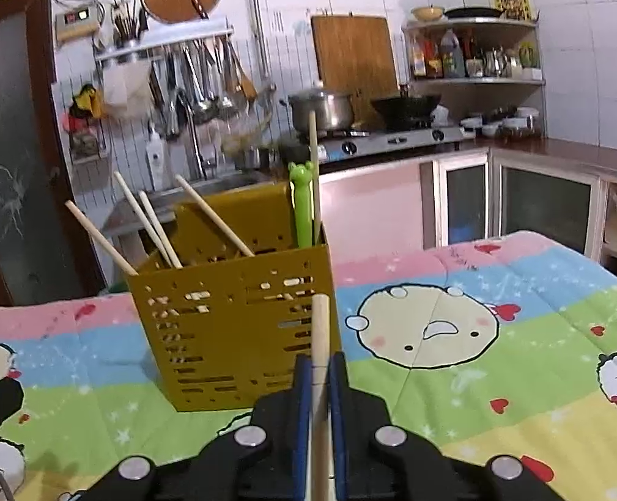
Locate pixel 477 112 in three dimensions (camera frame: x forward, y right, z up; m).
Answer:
(1.967, 0.995, 0.826)

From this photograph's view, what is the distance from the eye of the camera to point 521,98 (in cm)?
172.4

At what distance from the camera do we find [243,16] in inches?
57.52

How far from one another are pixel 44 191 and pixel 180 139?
2.225ft

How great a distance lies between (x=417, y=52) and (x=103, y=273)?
77.00 inches

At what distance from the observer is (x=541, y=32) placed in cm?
145.9

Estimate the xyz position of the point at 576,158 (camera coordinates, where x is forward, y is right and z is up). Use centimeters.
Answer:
(113.7, 101.2, 36.2)

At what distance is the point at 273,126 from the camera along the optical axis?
1.634 m

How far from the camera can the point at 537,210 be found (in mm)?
1332

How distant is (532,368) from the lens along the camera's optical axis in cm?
25.9

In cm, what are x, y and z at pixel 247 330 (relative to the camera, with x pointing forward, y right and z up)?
(27.0, -4.5, -5.8)

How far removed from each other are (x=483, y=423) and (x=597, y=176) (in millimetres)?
1227

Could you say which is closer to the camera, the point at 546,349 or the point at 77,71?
the point at 546,349

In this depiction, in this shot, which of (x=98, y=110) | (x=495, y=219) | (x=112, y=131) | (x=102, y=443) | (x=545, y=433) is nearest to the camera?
(x=545, y=433)

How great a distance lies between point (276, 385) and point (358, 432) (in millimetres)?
216

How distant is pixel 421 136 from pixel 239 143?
0.770 m

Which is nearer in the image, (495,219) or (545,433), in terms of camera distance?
(545,433)

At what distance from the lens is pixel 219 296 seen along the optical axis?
0.858ft

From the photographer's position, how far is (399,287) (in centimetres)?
42.0

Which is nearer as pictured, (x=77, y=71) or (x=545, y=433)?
(x=545, y=433)

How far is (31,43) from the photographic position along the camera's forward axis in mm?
1127

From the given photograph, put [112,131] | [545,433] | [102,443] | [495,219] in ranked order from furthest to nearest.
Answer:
1. [495,219]
2. [112,131]
3. [102,443]
4. [545,433]

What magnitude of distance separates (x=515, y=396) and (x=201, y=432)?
247mm
